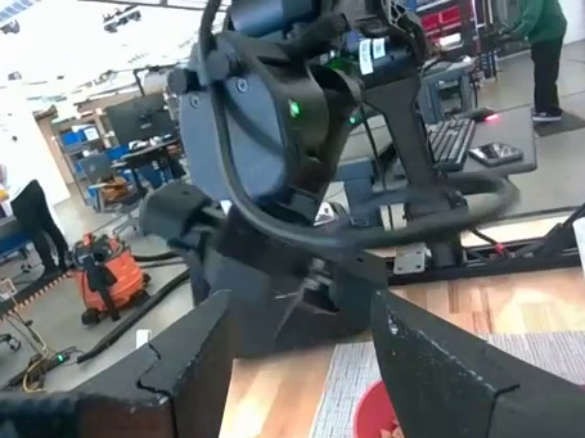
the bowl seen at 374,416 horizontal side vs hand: right
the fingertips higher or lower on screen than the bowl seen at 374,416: higher
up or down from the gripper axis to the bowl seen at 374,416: down
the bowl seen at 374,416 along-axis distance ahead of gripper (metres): 0.217
